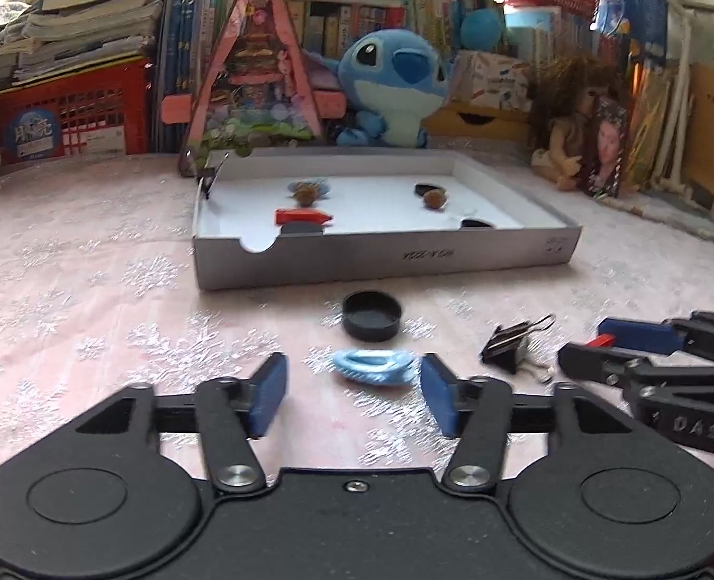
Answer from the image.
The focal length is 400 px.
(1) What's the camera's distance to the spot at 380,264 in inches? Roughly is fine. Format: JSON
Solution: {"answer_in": 10}
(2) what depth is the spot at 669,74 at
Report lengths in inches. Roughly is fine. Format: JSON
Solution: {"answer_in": 22}
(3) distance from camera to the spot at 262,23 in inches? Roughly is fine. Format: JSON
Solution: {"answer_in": 14}
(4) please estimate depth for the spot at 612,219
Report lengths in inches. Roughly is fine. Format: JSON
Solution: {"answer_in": 17}
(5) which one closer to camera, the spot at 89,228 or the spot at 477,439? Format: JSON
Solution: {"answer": "spot at 477,439"}
